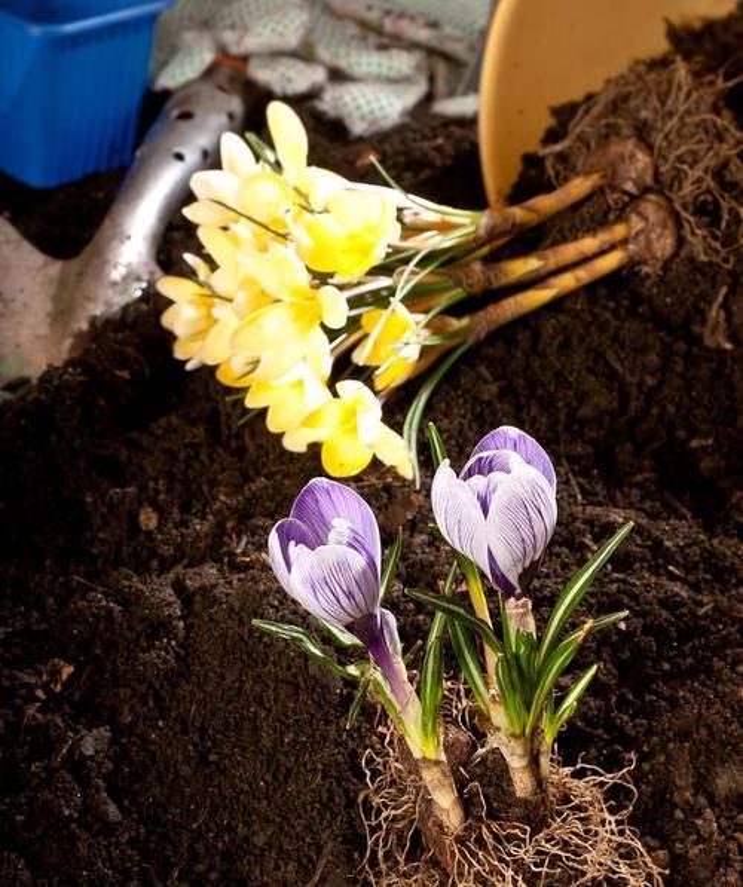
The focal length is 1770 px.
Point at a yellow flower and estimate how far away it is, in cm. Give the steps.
Position in the image: (286, 314)
Opposite edges: (283, 375), (286, 247)
Size in pixels = sqrt((286 - 283)^2 + (375 - 247)^2) = 128 px
True size: about 4.0 cm
Distance from the camera = focal length * true size / size in pixels = 1770 * 4.0 / 128 = 55.3 cm
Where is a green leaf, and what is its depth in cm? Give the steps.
Position in the image: (577, 592)
Opposite edges: (537, 666), (630, 520)
Size in pixels = sqrt((630 - 537)^2 + (666 - 520)^2) = 173 px
True size: about 4.7 cm
Distance from the camera = focal length * true size / size in pixels = 1770 * 4.7 / 173 = 48.1 cm
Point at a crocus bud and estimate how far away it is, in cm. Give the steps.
Position in the image: (500, 507)
Opposite edges: (498, 428), (505, 596)
Size in pixels = sqrt((505 - 498)^2 + (596 - 428)^2) = 168 px
True size: about 4.3 cm
Distance from the camera = focal length * true size / size in pixels = 1770 * 4.3 / 168 = 45.3 cm
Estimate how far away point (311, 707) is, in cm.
56.1
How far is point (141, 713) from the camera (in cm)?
57.4
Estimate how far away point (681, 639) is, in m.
0.57
